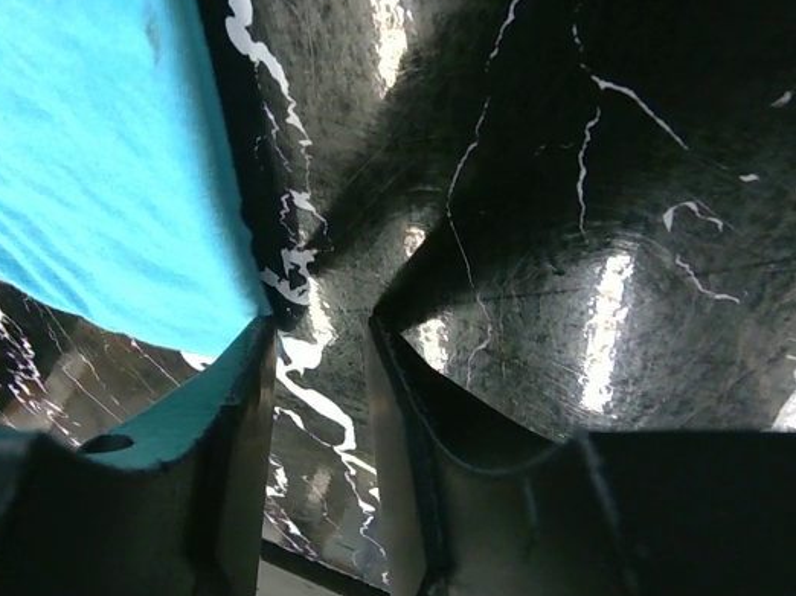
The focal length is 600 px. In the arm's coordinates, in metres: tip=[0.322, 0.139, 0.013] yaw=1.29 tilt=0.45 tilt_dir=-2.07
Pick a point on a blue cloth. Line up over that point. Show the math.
Blue cloth: at (31, 140)
Going straight down, the gripper lands at: (330, 309)
Gap right in the picture: about -0.067 m
Gap up in the picture: about 0.043 m
Picture right, in the arm's axes = (cos(yaw), sin(yaw)) = (cos(1.29), sin(1.29)) = (0.277, 0.961)
Picture up, in the arm's axes = (-sin(yaw), cos(yaw)) = (-0.961, 0.277)
Move = gap right * picture right + gap up * picture up = -0.067 * (0.277, 0.961) + 0.043 * (-0.961, 0.277) = (-0.060, -0.052) m
Target = tip + move = (0.322, 0.139) + (-0.060, -0.052) = (0.262, 0.087) m
Distance to move = sqrt((-0.060)^2 + (-0.052)^2) = 0.079 m
Lined up before moving (within 0.02 m)? 0.079 >= 0.02, so no
